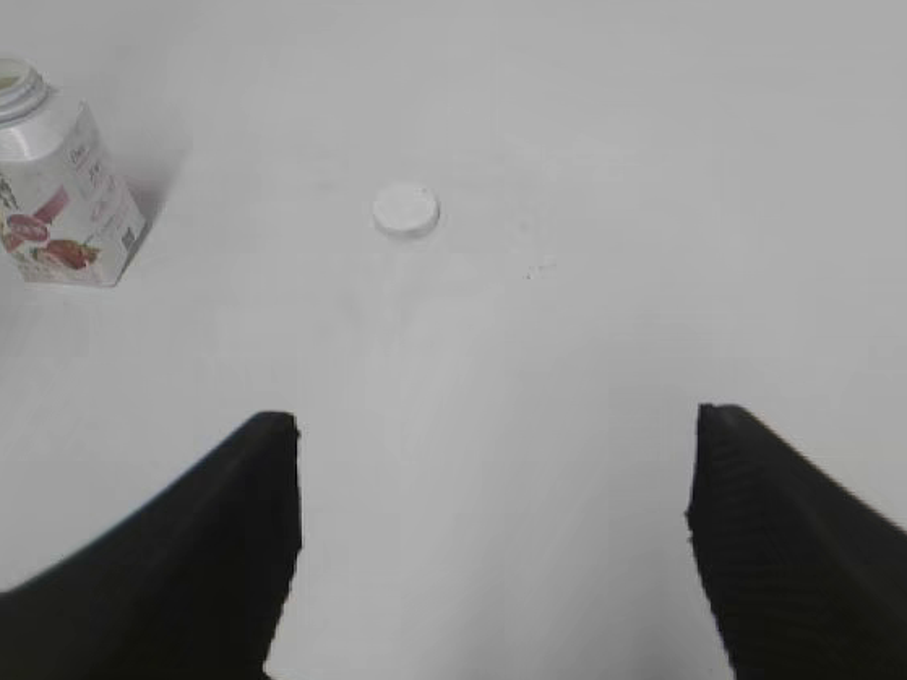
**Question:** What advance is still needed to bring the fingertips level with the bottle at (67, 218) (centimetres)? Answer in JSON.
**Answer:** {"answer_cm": 29.9}

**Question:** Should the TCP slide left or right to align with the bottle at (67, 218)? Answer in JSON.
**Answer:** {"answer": "left"}

